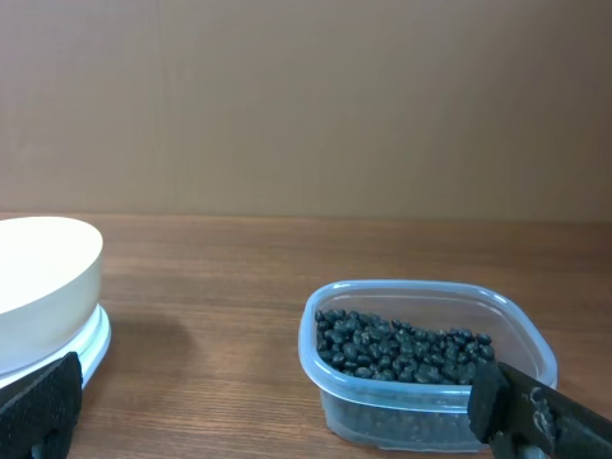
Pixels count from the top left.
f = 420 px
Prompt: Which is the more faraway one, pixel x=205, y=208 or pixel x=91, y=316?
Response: pixel x=205, y=208

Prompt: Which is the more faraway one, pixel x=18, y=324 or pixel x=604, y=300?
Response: pixel x=604, y=300

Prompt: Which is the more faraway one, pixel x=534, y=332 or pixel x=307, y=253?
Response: pixel x=307, y=253

